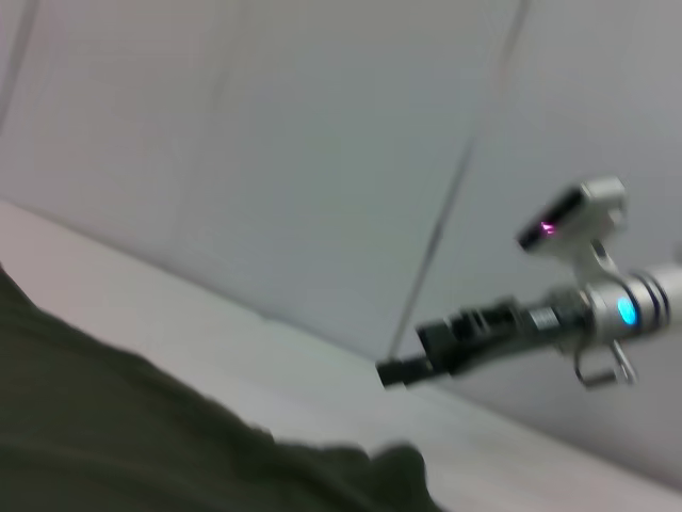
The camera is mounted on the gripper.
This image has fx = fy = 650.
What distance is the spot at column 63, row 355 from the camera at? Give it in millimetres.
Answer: 556 mm.
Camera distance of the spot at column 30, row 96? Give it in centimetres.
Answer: 107.2 cm.
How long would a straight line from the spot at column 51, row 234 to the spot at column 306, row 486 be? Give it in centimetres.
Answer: 69.3 cm.
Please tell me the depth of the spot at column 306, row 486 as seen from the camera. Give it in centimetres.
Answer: 45.2 cm.
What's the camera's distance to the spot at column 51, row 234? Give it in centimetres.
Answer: 98.1 cm.
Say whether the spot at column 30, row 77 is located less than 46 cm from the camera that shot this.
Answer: No.
